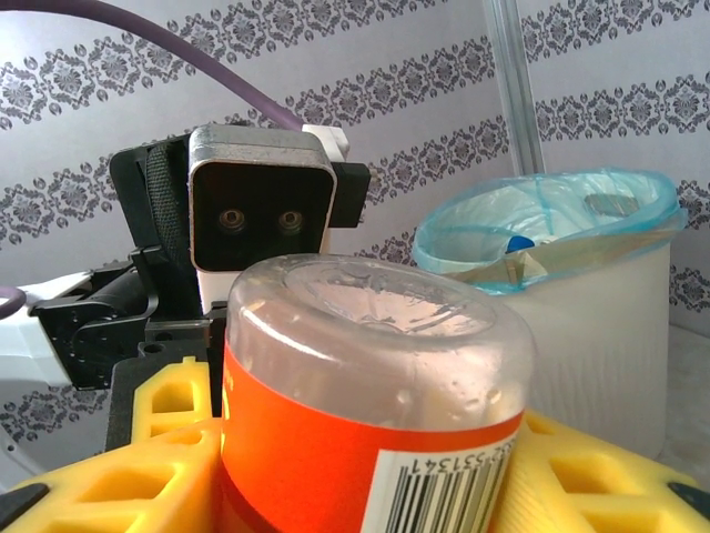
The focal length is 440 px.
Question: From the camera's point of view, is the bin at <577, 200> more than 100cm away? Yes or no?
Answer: No.

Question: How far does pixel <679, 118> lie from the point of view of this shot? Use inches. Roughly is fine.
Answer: Estimated at 22in.

